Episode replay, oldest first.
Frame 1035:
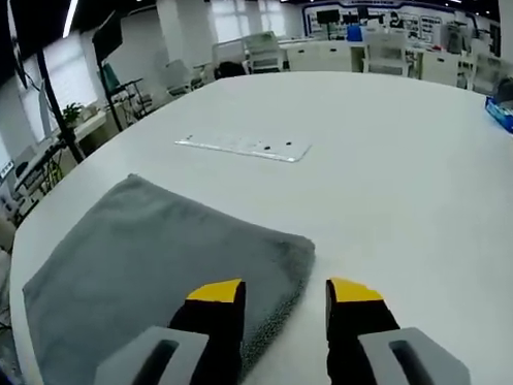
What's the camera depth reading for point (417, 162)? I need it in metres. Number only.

0.234

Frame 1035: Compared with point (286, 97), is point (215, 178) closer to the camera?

Yes.

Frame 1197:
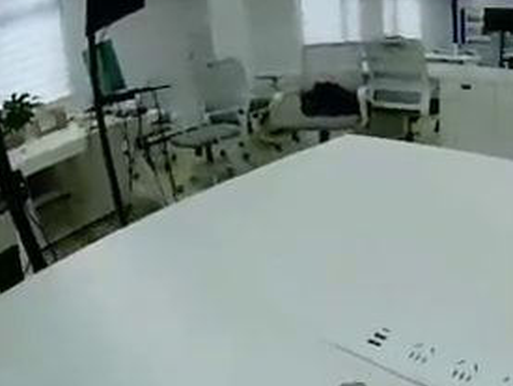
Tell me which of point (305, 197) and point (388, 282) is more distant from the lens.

point (305, 197)

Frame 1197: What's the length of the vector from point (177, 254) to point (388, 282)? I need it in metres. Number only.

0.291

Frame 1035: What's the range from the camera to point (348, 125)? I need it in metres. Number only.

0.346

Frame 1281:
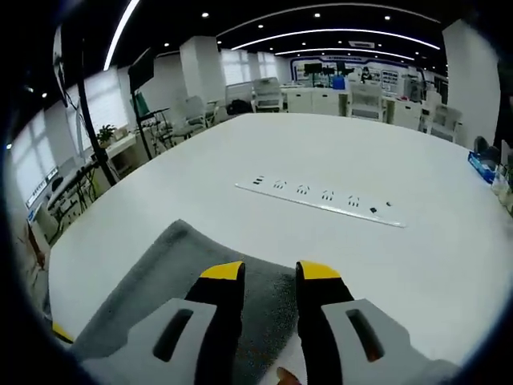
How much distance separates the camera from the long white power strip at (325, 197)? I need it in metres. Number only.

0.256

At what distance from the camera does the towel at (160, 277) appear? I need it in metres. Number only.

0.157

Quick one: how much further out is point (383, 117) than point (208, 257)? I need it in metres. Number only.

1.707

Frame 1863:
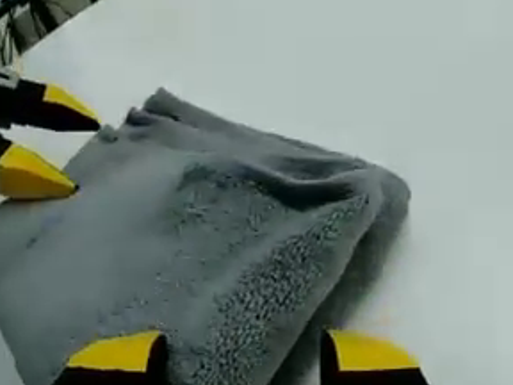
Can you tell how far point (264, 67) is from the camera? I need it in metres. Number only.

0.307

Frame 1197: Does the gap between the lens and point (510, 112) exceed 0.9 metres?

Yes.

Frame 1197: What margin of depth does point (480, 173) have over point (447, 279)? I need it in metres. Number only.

0.266

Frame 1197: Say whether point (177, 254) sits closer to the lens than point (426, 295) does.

No.

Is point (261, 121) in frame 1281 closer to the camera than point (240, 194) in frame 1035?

No.

